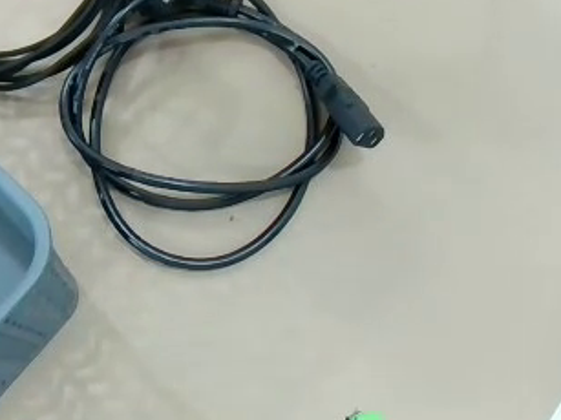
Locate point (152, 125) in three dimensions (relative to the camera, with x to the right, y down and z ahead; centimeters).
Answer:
(-7.3, -5.0, 37.8)

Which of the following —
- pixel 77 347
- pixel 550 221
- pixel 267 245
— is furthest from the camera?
pixel 550 221

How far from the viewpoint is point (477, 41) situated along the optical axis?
1.377 ft

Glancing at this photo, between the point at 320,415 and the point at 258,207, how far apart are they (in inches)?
4.73

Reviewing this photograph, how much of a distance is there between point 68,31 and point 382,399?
0.280 m

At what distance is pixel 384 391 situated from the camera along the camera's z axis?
355 millimetres

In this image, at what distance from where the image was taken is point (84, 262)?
1.158 ft

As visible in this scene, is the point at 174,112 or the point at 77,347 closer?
the point at 77,347

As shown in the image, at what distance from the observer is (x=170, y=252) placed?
0.360m

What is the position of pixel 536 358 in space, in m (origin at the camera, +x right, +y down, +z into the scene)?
(0.155, 0.085, 0.370)

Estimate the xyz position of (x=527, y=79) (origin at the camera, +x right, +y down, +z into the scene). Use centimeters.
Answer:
(16.6, -8.7, 41.7)

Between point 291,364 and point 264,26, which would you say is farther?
point 264,26

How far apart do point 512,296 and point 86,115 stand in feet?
0.897

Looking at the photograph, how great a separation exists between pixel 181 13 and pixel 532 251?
0.257 meters

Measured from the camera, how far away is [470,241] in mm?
383

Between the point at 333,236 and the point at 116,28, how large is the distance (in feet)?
0.564

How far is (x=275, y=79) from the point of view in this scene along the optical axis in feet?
1.293

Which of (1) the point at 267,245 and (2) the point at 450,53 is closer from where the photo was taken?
(1) the point at 267,245

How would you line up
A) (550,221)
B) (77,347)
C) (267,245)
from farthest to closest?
1. (550,221)
2. (267,245)
3. (77,347)

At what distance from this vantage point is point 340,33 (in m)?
0.408

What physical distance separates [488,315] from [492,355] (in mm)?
23

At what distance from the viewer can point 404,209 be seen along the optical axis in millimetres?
383

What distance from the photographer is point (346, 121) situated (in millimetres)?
354
